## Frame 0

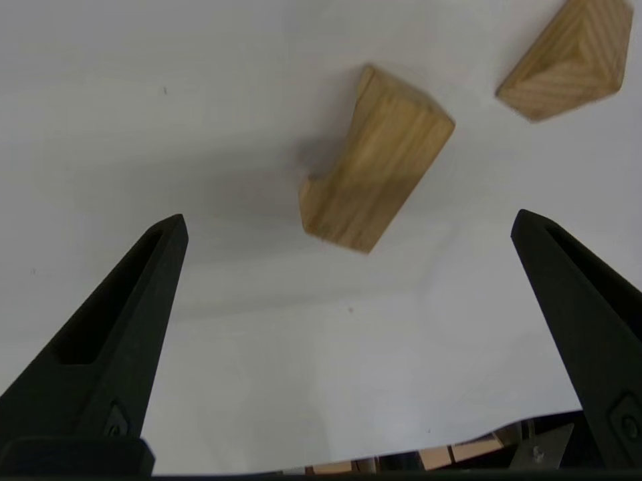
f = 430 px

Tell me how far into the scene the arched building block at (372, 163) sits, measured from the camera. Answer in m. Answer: approx. 0.147 meters
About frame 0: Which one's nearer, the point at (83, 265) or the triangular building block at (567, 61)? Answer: the triangular building block at (567, 61)
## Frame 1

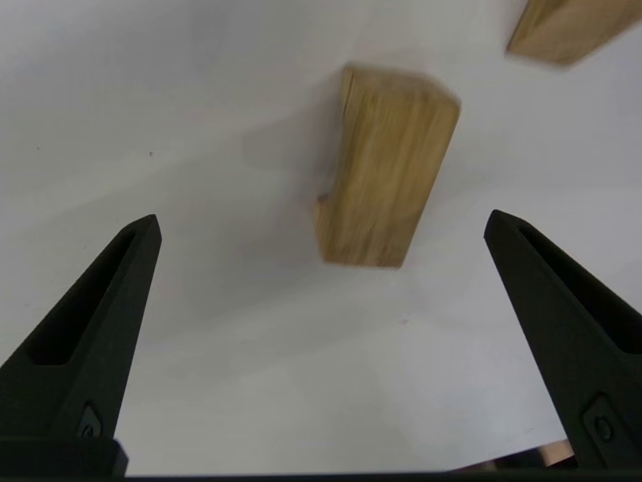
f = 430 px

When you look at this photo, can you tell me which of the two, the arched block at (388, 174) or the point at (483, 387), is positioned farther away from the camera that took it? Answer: the point at (483, 387)
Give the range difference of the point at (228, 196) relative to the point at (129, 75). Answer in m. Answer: approx. 0.029 meters
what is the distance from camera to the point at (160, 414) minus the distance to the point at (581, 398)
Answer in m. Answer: approx. 0.147 meters
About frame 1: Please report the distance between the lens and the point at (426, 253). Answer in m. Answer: approx. 0.191 meters
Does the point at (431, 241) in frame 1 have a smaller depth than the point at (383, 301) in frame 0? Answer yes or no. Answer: yes
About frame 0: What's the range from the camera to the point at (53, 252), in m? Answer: approx. 0.189 meters
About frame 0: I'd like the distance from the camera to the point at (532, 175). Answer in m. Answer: approx. 0.192 meters
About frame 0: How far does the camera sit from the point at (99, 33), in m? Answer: approx. 0.141 meters
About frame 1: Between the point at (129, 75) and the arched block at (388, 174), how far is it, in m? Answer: approx. 0.087 meters
